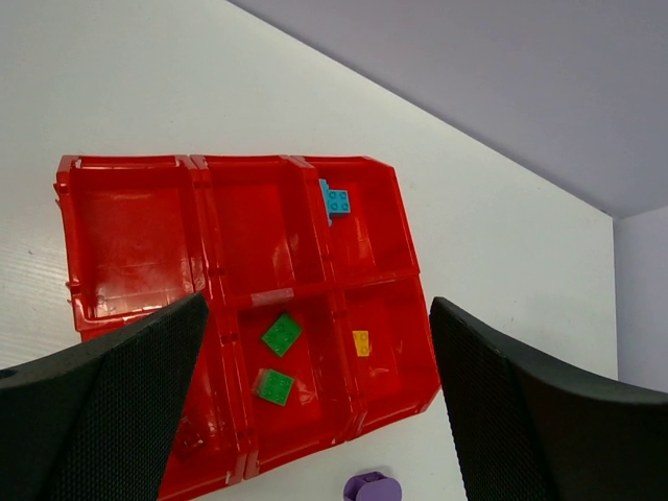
Comparing the green brick located at (284, 333) with the purple lego located at (372, 485), which one lies closer to the fingertips of the gripper? Answer: the green brick
right or left: where does the glossy red plastic tray located at (163, 229) have to go to get to the green brick located at (284, 333)? Answer: right
To drag the glossy red plastic tray located at (163, 229) across to the purple lego located at (372, 485), does it go up or down in the image? Answer: down
